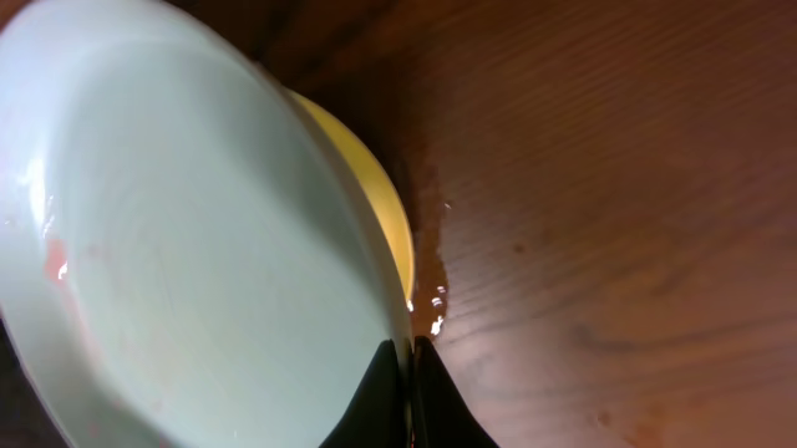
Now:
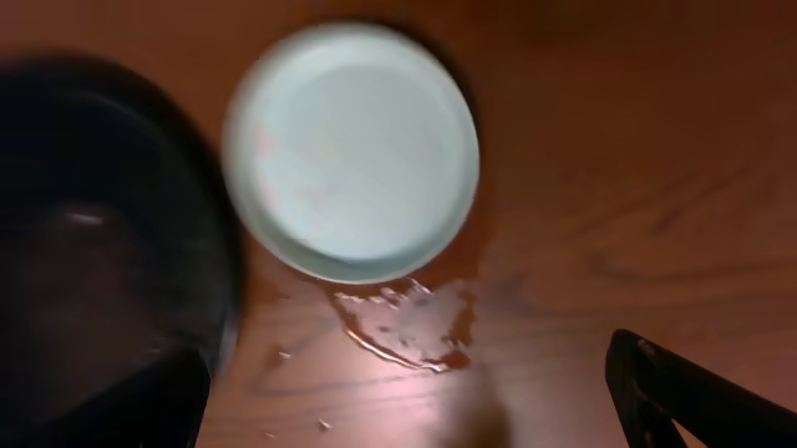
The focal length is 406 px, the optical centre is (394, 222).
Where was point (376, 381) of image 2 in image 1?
out of view
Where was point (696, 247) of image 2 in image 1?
[703, 306]
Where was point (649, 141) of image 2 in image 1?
[653, 183]
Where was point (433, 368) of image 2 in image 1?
out of view
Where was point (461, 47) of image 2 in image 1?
[372, 64]
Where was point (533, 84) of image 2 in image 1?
[489, 114]
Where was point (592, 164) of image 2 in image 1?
[575, 221]
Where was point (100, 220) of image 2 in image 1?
out of view
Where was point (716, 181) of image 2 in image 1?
[737, 227]
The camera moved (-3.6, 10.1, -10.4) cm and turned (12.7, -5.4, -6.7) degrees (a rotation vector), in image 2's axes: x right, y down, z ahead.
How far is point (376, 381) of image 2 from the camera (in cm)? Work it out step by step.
In image 1: out of view, so can't triangulate
Depth ≈ 34.6 cm
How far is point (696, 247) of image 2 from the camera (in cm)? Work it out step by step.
In image 1: (703, 306)
Lens distortion: small
Corrected for the turn = (703, 306) rotated by (-12.7, 5.4, 6.7) degrees = (781, 464)
Parallax in y = 464 − 247 = 217 px
Pixels from centre = 464 − 222 = 242 px
Depth = (focal length × move down − pixels from centre × move ahead) / parallax = (406 × 10.1 − 242 × (-10.4)) / 217 = (4100.6 − (-2516.8)) / 217 = 6617.4 / 217 = 30.5 cm
